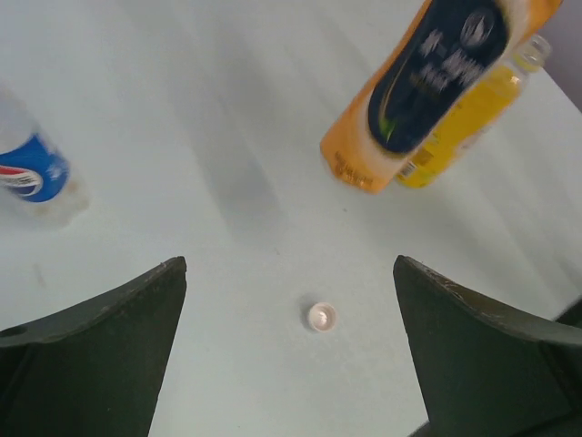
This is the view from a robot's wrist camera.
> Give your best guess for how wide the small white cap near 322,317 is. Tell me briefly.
For the small white cap near 322,317, the width is 3.3 centimeters.
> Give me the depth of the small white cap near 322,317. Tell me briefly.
The z-distance from the camera to the small white cap near 322,317 is 38.7 centimeters.
